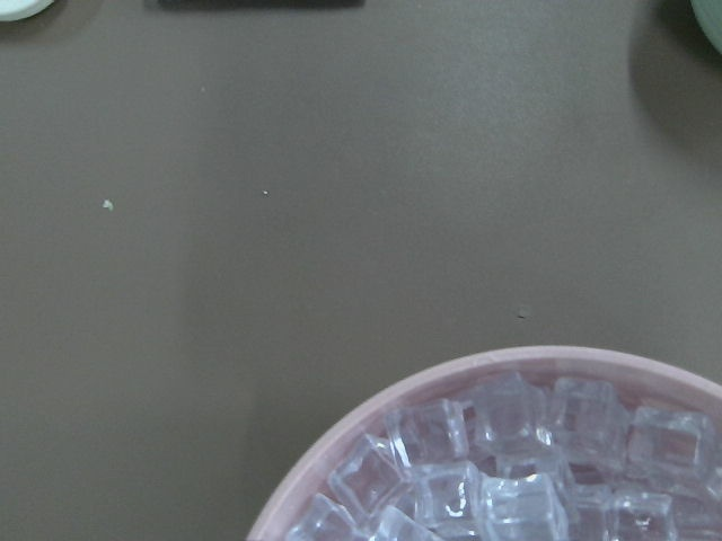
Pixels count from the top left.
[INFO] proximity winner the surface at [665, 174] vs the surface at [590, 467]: the surface at [590, 467]
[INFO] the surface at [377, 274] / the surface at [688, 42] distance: 7.8 inches
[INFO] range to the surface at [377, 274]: 10.2 inches
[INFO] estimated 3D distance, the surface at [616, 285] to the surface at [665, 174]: 2.4 inches
